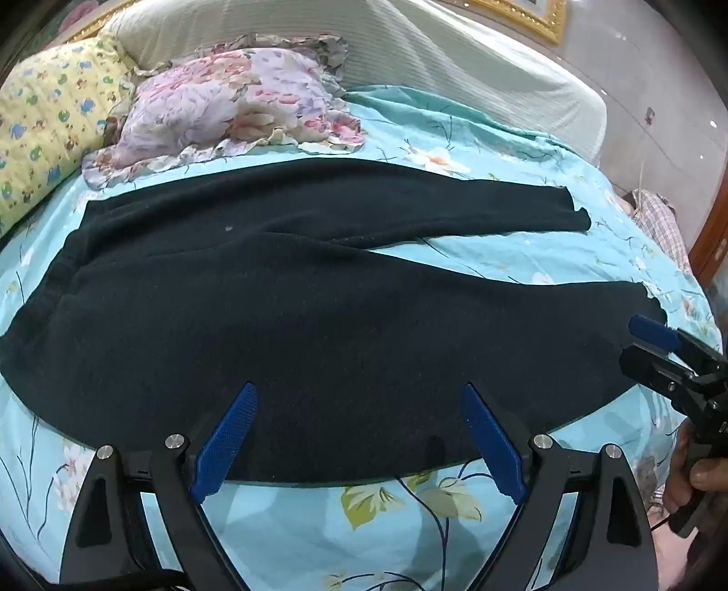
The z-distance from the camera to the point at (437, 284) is 19.9 centimeters.
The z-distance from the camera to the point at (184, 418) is 11.4 centimeters.
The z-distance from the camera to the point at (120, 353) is 12.6 centimeters.
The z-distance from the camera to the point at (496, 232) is 27.5 centimeters.
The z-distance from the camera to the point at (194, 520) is 4.1 centimeters.
